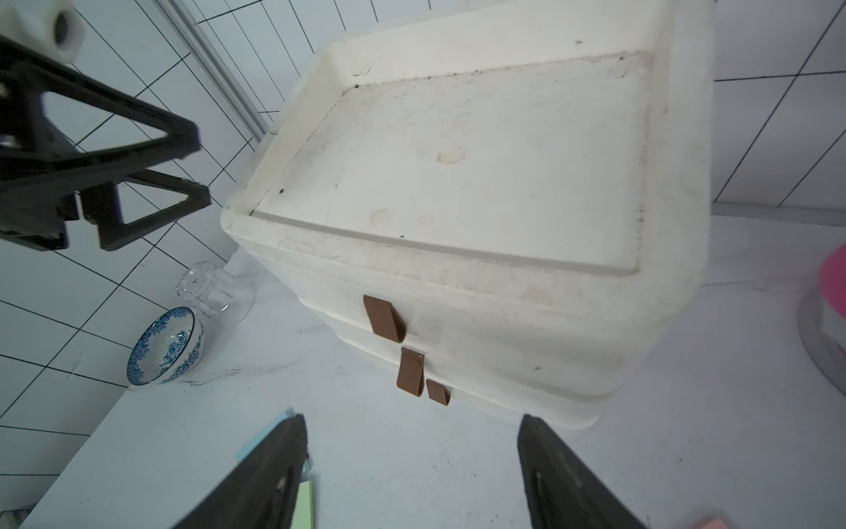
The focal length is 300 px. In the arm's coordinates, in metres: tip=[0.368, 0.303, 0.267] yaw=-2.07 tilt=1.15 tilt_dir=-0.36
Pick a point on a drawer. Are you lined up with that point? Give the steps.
Drawer: pixel (458, 160)
Spot straight below the gripper: (491, 487)
Offset right in the image ~ 0.025 m, ignoring height (the point only appears left of the landing spot because of the viewpoint)
Offset up in the image ~ 0.141 m
Image right, in the arm's axes = (cos(yaw), sin(yaw)) = (cos(-2.07), sin(-2.07)) = (-0.479, -0.878)
Image up, in the arm's axes = (-sin(yaw), cos(yaw)) = (0.878, -0.479)
Move = offset right * image right + offset up * image up = 0.025 * (-0.479, -0.878) + 0.141 * (0.878, -0.479) = (0.112, -0.089) m
Goal = tip + move = (0.368, 0.303) + (0.112, -0.089) = (0.480, 0.214) m
Distance to move = sqrt(0.112**2 + (-0.089)**2) = 0.143 m
Lined up (within 0.02 m)? 0.143 >= 0.02, so no
